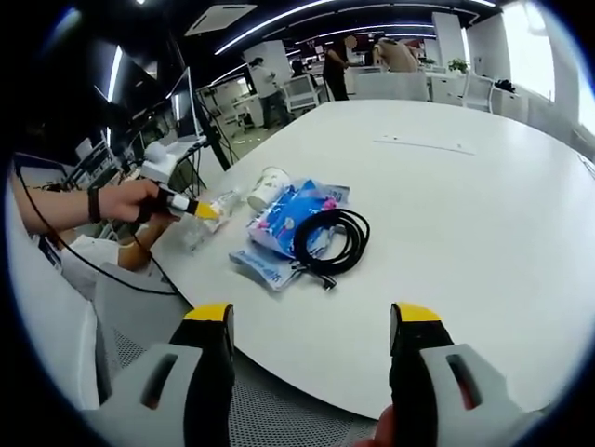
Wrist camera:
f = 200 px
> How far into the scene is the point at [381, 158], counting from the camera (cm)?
Around 43.8 cm
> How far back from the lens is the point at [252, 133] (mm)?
Around 3884 mm
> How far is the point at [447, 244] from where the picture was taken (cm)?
Around 23.3 cm
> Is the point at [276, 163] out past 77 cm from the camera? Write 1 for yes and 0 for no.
0
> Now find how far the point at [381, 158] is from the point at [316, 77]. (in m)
Around 3.112 m
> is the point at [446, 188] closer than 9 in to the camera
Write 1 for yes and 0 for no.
0
